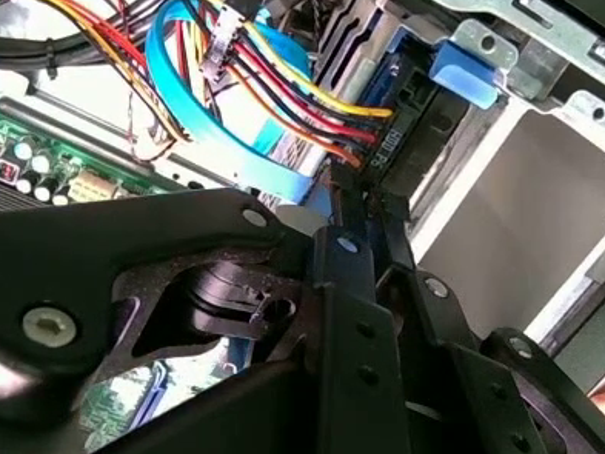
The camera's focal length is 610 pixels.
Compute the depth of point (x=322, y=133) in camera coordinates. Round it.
16 centimetres
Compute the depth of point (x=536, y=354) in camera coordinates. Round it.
12 centimetres
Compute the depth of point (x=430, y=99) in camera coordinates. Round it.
16 centimetres
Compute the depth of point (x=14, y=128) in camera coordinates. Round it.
30 centimetres
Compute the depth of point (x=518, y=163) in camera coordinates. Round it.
27 centimetres
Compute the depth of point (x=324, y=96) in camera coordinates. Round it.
16 centimetres
